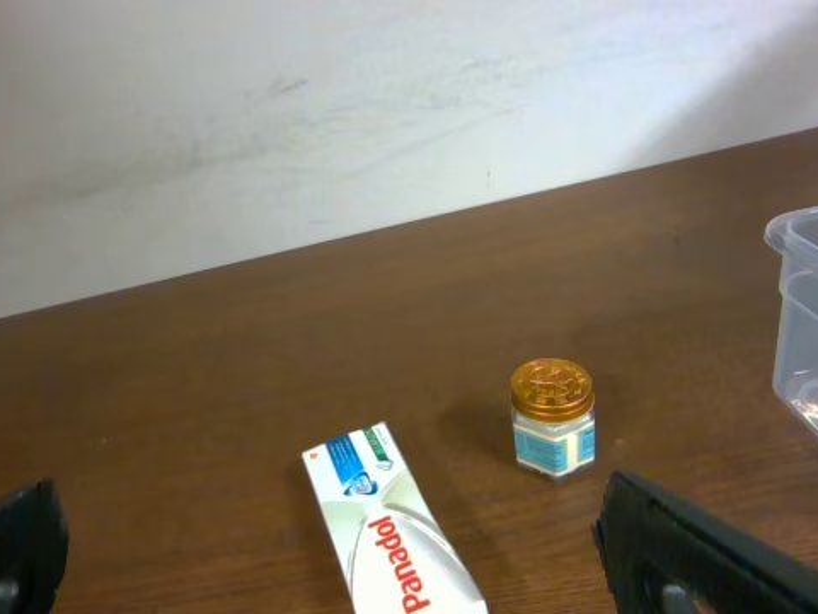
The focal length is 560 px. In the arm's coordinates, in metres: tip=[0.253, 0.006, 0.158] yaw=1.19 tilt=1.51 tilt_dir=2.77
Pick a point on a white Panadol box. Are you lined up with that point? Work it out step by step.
White Panadol box: pixel (406, 573)
Spot straight below the gripper: below the image
Gap right in the image ≈ -0.002 m
Gap up in the image ≈ 0.081 m
Image right, in the arm's axes = (cos(yaw), sin(yaw)) = (cos(1.19), sin(1.19)) = (0.372, 0.928)
Image up, in the arm's axes = (-sin(yaw), cos(yaw)) = (-0.928, 0.372)
Move = gap right · image right + gap up · image up = -0.002 · (0.372, 0.928) + 0.081 · (-0.928, 0.372) = (-0.076, 0.028) m
New position = tip + move = (0.253, 0.006) + (-0.076, 0.028) = (0.177, 0.034) m
Length of the move = √((-0.076)² + 0.028²) = 0.081 m
Lined up (within 0.02 m)? 0.081 ≥ 0.02, so no
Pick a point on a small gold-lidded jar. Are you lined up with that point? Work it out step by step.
Small gold-lidded jar: pixel (549, 382)
Spot straight below the gripper: below the image
Gap right in the image ≈ 0.083 m
Gap up in the image ≈ 0.156 m
Image right, in the arm's axes = (cos(yaw), sin(yaw)) = (cos(1.19), sin(1.19)) = (0.372, 0.928)
Image up, in the arm's axes = (-sin(yaw), cos(yaw)) = (-0.928, 0.372)
Move = gap right · image right + gap up · image up = 0.083 · (0.372, 0.928) + 0.156 · (-0.928, 0.372) = (-0.114, 0.135) m
New position = tip + move = (0.253, 0.006) + (-0.114, 0.135) = (0.139, 0.141) m
Length of the move = √((-0.114)² + 0.135²) = 0.177 m
Lined up (within 0.02 m)? 0.177 ≥ 0.02, so no
